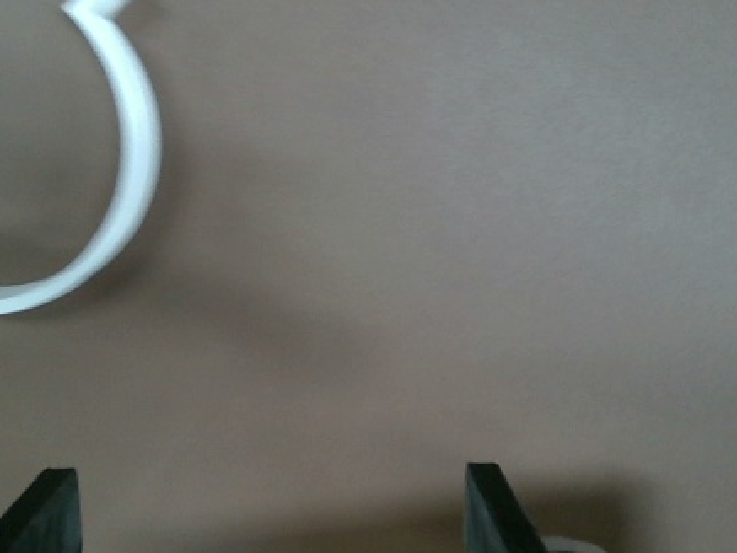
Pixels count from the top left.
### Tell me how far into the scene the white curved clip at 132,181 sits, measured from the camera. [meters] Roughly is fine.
0.28 m

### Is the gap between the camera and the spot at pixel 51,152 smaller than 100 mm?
no

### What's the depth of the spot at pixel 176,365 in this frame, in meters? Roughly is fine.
0.32 m

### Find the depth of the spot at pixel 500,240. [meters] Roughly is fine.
0.32 m

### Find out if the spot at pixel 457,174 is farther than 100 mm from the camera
yes

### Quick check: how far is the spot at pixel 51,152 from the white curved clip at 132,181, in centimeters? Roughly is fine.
5 cm

